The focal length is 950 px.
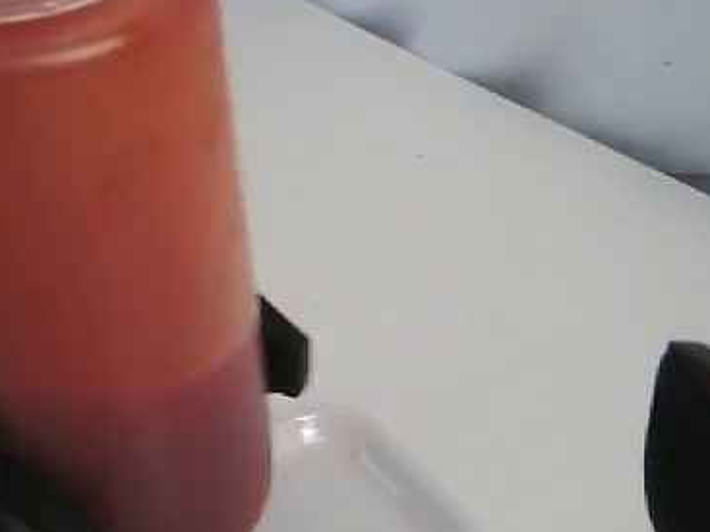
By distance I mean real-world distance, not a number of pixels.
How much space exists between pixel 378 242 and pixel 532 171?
0.481 feet

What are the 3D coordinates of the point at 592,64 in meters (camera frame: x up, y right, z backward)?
(0.138, 0.162, -0.654)

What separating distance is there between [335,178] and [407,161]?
5.7 centimetres

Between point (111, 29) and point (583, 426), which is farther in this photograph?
point (583, 426)

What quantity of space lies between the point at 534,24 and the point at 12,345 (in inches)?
23.10

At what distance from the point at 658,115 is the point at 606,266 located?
138 millimetres

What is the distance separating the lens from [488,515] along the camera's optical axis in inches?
14.85

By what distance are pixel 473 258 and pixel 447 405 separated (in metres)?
0.132

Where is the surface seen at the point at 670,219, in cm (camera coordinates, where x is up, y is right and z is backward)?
(2.9, 19.0, -58.9)

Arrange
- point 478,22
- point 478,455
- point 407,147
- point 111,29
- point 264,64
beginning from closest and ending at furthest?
point 111,29
point 478,455
point 407,147
point 478,22
point 264,64

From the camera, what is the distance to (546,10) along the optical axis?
67.3 cm

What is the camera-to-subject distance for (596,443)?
0.413 meters

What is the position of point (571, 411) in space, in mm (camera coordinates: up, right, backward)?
(-63, 95, -433)

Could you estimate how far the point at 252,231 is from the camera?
0.566 metres

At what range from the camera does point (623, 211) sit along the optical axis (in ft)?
1.953

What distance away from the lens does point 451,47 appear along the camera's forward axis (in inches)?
30.88

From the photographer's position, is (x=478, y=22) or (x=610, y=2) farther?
(x=478, y=22)

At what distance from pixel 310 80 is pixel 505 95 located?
0.534 feet

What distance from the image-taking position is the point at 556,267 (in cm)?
53.6

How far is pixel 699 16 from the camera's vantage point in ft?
1.862

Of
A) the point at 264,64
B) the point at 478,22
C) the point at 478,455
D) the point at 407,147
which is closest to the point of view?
the point at 478,455

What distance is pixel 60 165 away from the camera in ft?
0.470

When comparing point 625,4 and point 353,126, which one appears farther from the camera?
point 353,126
